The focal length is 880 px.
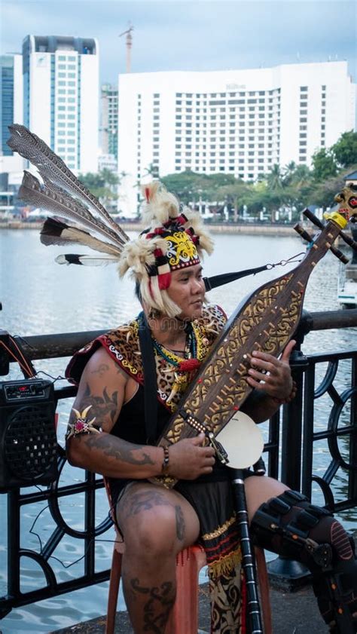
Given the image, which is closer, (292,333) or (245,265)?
(292,333)

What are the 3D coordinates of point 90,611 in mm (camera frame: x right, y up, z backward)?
(-460, -1541, -4621)

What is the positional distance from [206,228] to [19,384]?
77 centimetres

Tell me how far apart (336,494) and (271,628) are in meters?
5.49

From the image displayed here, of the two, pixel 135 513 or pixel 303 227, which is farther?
pixel 303 227

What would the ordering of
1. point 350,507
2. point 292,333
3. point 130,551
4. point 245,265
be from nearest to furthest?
point 130,551 < point 292,333 < point 350,507 < point 245,265

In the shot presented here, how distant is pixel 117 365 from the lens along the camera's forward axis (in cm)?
252

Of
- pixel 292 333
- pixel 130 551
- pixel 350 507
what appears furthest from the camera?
pixel 350 507

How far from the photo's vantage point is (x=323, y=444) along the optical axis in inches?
368

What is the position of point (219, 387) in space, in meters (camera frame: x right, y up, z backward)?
(0.12, -0.21, -2.59)

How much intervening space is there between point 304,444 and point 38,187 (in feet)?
5.28

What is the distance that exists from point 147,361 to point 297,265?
1.82ft

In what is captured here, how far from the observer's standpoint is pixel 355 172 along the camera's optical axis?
38625 mm

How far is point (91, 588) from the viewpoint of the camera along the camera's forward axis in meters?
5.05

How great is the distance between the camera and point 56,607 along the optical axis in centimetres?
479

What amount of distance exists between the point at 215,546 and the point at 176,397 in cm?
44

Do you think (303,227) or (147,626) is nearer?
(147,626)

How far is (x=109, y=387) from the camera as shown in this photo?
2.49 meters

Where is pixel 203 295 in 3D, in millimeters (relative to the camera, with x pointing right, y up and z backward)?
(77, 66, -2680)

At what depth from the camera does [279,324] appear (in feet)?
8.84

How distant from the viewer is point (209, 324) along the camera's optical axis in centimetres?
280

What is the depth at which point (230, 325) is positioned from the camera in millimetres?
2650

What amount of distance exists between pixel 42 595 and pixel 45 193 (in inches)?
52.4
